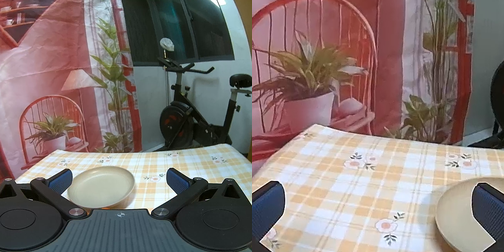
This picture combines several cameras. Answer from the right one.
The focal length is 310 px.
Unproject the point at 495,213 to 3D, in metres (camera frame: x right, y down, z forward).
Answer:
(0.046, 0.035, 0.116)

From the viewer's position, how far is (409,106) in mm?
1017

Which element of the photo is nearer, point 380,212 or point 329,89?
point 380,212

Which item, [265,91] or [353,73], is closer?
[265,91]

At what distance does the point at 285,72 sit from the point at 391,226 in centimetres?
43.3

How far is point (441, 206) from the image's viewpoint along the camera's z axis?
16.89 inches

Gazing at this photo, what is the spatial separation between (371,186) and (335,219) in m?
0.101

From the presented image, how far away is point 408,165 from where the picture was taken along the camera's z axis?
58.1 cm

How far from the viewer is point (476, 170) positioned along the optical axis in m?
0.562

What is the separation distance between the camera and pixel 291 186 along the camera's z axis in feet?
1.665

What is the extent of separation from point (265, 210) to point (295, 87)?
0.620m

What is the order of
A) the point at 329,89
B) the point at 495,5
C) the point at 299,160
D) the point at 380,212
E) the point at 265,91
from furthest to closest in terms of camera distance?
the point at 495,5 → the point at 329,89 → the point at 265,91 → the point at 299,160 → the point at 380,212

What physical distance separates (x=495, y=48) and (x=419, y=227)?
1.520m

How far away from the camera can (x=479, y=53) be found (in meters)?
1.637

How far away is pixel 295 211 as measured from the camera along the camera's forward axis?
44.7cm

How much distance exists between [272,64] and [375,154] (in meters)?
0.297

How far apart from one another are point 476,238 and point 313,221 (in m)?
0.227

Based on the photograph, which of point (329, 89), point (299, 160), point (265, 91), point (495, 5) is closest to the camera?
point (299, 160)

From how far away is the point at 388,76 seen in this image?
0.917m

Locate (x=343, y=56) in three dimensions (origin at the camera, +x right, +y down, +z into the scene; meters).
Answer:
(-0.088, -0.176, 0.781)

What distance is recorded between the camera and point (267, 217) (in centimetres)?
12.5

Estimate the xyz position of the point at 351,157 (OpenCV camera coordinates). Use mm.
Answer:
(-52, 61, 605)

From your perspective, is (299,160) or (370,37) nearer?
(299,160)
